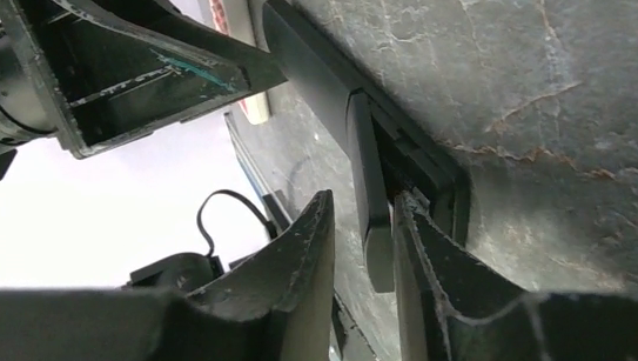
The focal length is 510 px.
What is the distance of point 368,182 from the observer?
0.151 m

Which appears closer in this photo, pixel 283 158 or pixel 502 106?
pixel 502 106

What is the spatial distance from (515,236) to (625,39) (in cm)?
6.6

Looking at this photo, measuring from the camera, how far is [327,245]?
0.121 metres

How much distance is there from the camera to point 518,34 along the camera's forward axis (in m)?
0.098

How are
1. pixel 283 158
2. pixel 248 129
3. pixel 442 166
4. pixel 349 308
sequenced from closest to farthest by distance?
pixel 442 166, pixel 349 308, pixel 283 158, pixel 248 129

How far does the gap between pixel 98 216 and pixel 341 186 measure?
0.572m

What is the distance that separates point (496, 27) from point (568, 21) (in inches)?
0.81

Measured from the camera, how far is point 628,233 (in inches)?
3.57

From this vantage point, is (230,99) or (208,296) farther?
(230,99)

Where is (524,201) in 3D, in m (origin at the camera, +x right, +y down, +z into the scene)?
(0.050, 0.005, 0.119)

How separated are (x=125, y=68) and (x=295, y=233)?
0.165 m

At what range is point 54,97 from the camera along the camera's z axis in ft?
0.749

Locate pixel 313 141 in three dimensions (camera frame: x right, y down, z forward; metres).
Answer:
(-0.003, -0.023, 0.300)

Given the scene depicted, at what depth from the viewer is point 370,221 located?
0.144m

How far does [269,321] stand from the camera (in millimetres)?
59

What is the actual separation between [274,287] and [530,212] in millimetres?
68

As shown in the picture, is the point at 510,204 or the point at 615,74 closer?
the point at 615,74

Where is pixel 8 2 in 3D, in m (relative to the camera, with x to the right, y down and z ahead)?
(-0.131, -0.076, 0.223)

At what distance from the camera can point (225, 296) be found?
3.05 inches

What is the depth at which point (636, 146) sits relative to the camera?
0.081 meters

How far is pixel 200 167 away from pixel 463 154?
2.199 ft

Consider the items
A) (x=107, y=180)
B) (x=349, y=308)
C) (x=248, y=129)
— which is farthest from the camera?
(x=107, y=180)
